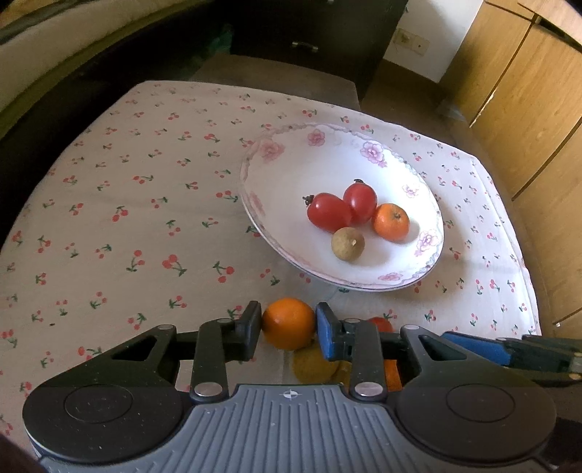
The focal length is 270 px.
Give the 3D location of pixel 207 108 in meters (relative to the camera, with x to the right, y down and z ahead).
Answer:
(-0.103, -0.172, 0.300)

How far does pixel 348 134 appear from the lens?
274mm

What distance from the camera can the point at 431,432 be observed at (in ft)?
0.14

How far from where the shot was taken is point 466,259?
25.4 cm

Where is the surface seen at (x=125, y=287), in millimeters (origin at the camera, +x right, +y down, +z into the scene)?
(-117, 30, 167)

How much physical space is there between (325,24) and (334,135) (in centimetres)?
76.8

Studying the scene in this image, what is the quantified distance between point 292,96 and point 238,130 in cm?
12.0

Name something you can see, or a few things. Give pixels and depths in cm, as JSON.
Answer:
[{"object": "brown longan", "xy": [347, 242], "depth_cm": 19.3}, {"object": "dark drawer cabinet", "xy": [312, 32], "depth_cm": 73.0}, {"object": "white flowered plate", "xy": [276, 170], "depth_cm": 24.2}, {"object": "mandarin", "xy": [288, 323], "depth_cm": 14.1}, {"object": "cherry-print cloth", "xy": [127, 218], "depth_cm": 19.5}]

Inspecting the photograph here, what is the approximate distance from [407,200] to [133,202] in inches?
10.23

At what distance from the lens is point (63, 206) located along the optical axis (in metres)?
0.18

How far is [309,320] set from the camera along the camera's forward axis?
144 millimetres

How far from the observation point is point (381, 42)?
721mm

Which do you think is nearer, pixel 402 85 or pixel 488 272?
pixel 488 272

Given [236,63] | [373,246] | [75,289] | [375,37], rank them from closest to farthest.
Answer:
[75,289] → [373,246] → [236,63] → [375,37]

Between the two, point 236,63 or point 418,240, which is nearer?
point 418,240

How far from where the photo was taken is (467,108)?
89.7 cm

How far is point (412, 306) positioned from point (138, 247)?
228mm

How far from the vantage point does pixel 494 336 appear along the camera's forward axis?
0.21 m
